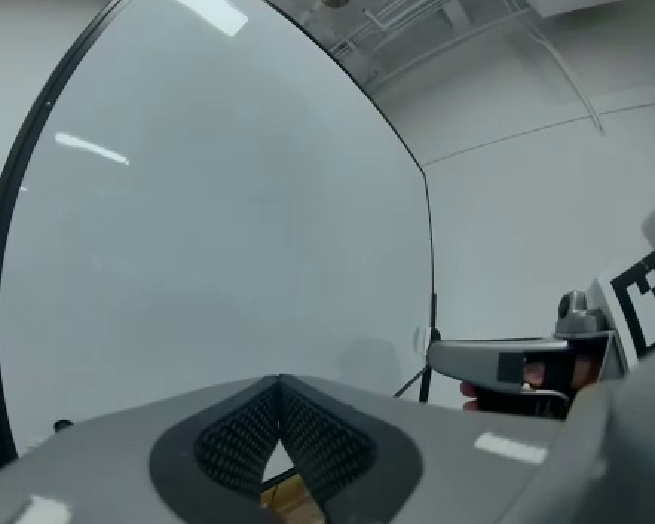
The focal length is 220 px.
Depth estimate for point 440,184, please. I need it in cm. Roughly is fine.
158 centimetres
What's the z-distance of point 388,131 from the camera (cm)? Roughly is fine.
73 centimetres
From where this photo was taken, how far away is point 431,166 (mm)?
1630 millimetres
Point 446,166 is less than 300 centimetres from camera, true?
yes
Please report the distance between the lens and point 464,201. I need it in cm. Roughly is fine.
146 centimetres
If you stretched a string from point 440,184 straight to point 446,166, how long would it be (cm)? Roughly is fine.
14 centimetres
